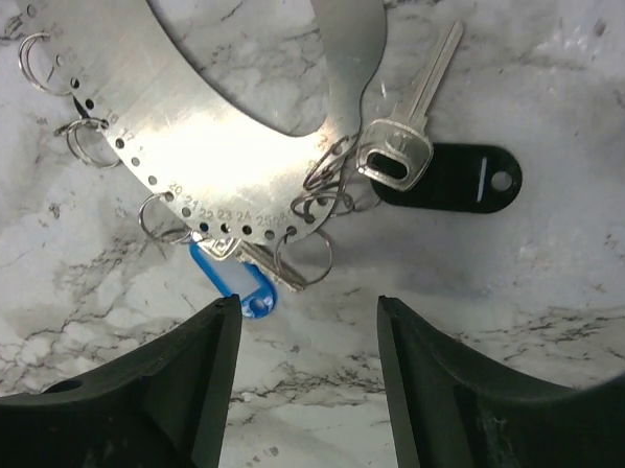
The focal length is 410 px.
Prompt: With a tolerance of 0.029 m, is the gripper pointed at the metal key at pixel (x=395, y=150)? True or false?
Response: False

Prompt: What is the depth gap between the gripper fingertips and the metal key at pixel (x=395, y=150), along the approach direction only (metres)?
Response: 0.036

